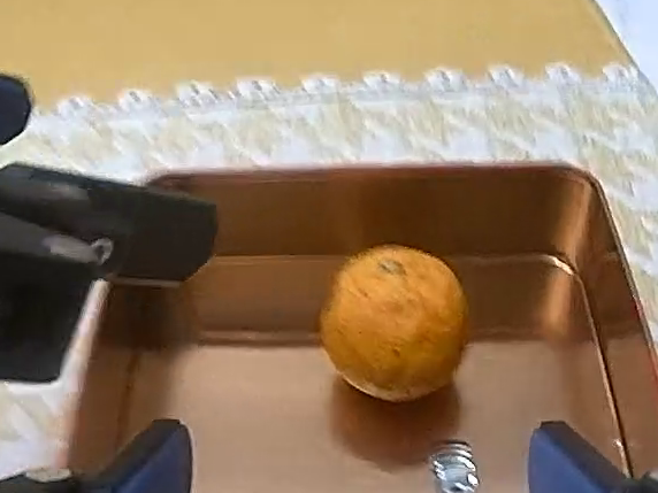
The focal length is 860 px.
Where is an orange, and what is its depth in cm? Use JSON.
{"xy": [391, 328], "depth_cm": 28.3}
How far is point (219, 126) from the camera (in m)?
0.45
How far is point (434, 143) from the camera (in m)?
0.44
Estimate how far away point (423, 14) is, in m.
0.53
